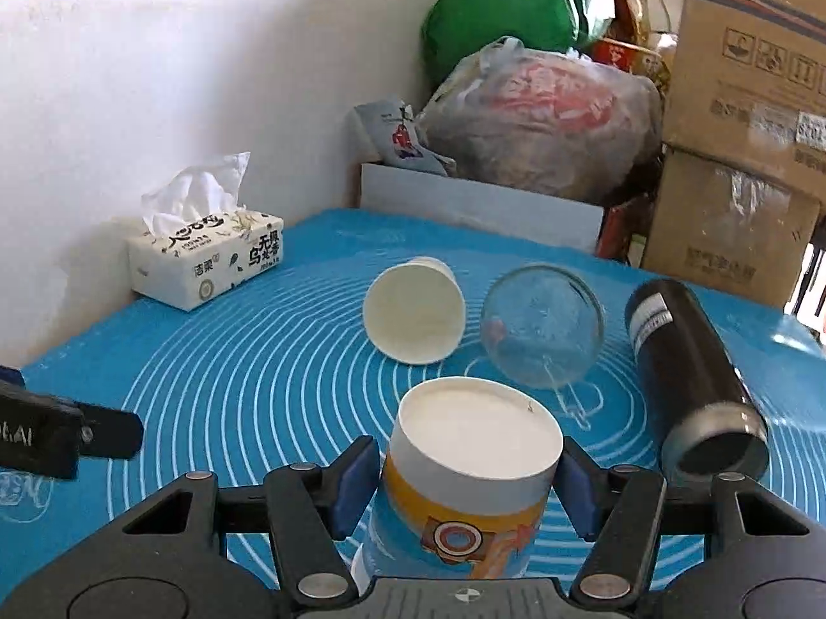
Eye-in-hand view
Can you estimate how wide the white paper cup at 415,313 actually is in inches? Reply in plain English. About 2.8 inches.
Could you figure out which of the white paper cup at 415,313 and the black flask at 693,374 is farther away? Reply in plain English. The more distant is the white paper cup.
